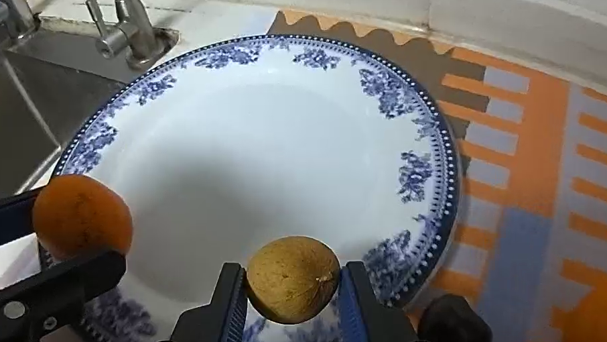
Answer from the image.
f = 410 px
Shifting the small brownish-yellow fruit seen at <291, 275> which way, left or right in the camera view, would widen the horizontal gap between it and the small orange seen at <79, 214>?
right
If a flashlight at the small orange seen at <79, 214> were aimed straight at the small brownish-yellow fruit seen at <291, 275>, which way across the photo would its beam point, left or right?
right
